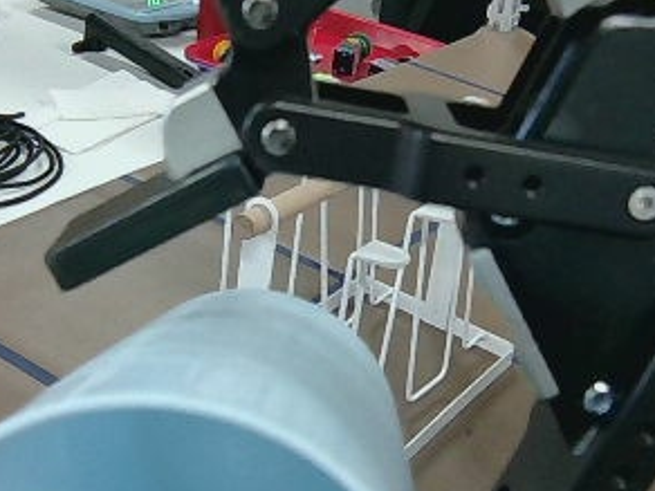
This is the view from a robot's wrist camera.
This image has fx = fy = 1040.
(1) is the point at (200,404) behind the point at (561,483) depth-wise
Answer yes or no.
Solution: No.
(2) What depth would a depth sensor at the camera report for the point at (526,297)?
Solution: 16.9 centimeters.
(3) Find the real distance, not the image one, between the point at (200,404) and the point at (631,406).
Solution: 7.2 centimeters.
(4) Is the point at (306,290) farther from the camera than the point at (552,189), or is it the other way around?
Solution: The point at (306,290).
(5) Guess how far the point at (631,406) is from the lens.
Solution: 16.9 centimeters.
